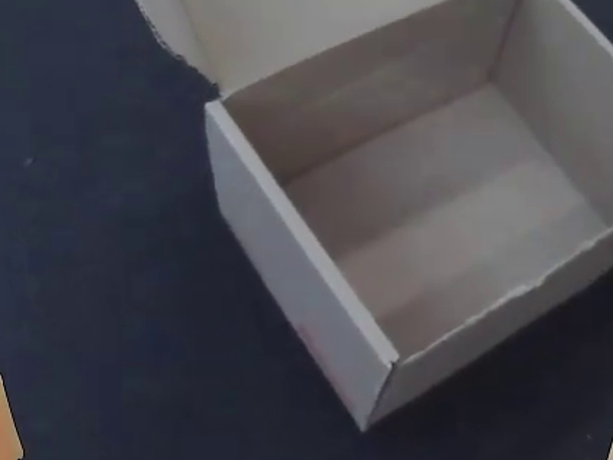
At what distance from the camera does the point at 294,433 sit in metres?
0.339

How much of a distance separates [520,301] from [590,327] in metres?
0.094

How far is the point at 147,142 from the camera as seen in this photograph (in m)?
0.404

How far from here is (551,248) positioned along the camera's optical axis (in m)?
0.384

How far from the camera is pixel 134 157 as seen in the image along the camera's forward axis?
40.0 centimetres

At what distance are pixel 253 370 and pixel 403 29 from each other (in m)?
0.165

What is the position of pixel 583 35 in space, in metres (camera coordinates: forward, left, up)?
(0.342, -0.127, 0.091)

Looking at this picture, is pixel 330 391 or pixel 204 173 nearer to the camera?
pixel 330 391

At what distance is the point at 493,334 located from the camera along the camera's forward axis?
33.0 centimetres

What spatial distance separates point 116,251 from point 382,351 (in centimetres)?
16.3

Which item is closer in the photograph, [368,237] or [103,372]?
[103,372]

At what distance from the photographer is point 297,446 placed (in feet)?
1.103

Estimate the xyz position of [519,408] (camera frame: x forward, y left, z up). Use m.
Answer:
(0.348, -0.097, -0.081)

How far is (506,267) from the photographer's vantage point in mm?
378

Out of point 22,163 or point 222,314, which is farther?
point 22,163

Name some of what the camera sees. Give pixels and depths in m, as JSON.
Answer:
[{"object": "box", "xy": [459, 215], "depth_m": 0.390}]

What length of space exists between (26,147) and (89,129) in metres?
0.035

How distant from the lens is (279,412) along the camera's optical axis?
0.343m
